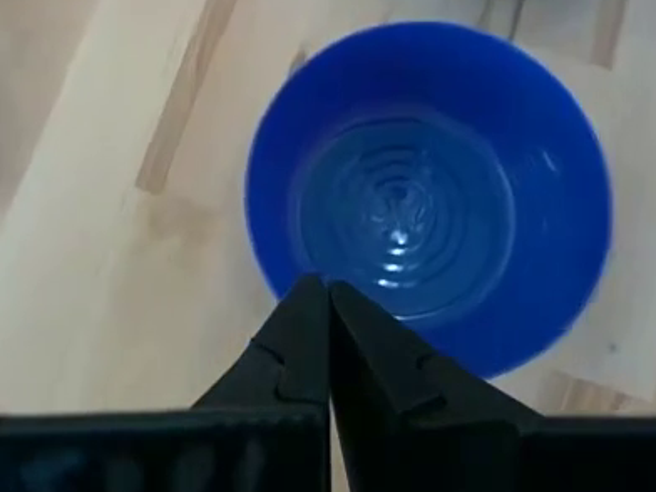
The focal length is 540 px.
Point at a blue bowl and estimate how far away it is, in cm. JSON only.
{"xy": [429, 178], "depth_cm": 22.1}
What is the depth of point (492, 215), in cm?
21.7
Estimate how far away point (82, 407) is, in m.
0.20
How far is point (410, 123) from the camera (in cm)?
22.2
